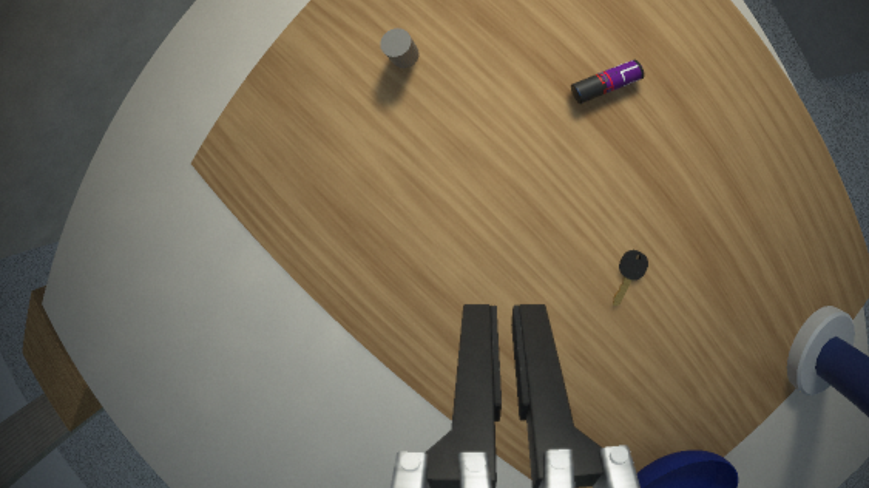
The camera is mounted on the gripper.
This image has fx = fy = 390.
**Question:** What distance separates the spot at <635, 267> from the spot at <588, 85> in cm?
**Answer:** 13

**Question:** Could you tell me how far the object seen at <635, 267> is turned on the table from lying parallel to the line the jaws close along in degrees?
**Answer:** 68

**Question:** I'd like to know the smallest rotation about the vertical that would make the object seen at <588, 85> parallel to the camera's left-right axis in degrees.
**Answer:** 28

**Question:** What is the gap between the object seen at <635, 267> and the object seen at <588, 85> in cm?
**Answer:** 11

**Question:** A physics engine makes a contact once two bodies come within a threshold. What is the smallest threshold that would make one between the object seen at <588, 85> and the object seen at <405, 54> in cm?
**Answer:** 10

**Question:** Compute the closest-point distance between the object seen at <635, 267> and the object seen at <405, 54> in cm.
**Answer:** 19

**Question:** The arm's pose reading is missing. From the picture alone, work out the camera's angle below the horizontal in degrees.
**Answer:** 76

